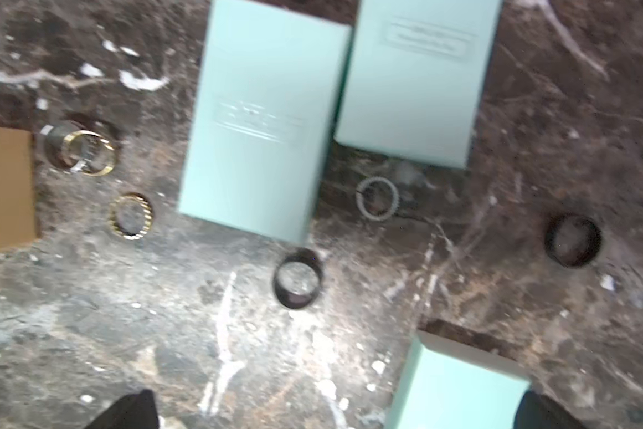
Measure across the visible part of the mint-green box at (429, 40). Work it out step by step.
Physical size ≈ 5.1 cm
Edge pixels: (356, 24), (490, 54)
Apparent size = √((490 − 356)² + (54 − 24)²) = 137 px
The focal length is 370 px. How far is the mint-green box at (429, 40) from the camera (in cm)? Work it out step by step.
Distance from the camera = focal length × physical size / apparent size = 370 × 5.1 / 137 = 13.8 cm
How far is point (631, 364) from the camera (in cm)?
18.2
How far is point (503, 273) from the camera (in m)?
0.178
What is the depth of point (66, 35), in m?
0.167
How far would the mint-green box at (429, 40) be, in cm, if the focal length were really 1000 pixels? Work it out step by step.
Distance from the camera = focal length × physical size / apparent size = 1000 × 5.1 / 137 = 37.2 cm
